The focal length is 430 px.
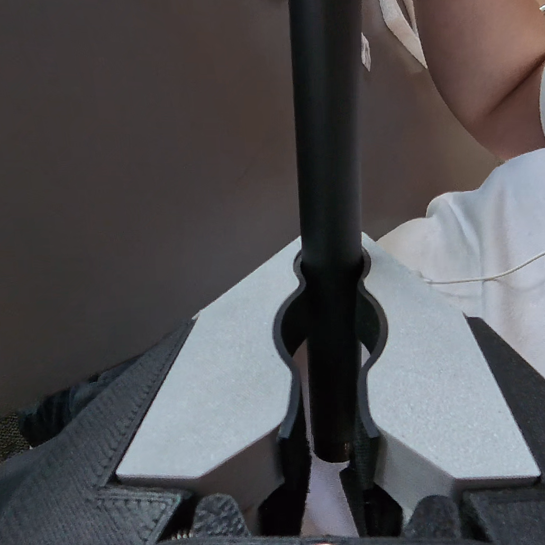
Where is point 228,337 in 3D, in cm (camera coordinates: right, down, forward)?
(-0.8, 1.4, 9.3)

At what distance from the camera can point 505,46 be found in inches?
12.66

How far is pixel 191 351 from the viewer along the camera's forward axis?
91mm

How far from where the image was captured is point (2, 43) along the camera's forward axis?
0.133 m

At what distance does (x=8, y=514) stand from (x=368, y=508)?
91 millimetres

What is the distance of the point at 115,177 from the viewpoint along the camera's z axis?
0.487 feet

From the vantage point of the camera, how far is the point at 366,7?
0.397m

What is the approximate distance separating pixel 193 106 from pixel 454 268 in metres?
0.158

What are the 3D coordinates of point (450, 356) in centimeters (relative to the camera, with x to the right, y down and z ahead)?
(3.6, 1.7, 8.0)

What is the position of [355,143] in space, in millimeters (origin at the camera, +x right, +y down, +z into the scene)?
(21, -31, 100)

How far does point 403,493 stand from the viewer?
0.068 metres

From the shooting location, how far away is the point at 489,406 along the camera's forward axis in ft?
0.227

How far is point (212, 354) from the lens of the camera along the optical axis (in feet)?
0.293

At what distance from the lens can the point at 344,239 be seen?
0.106 meters
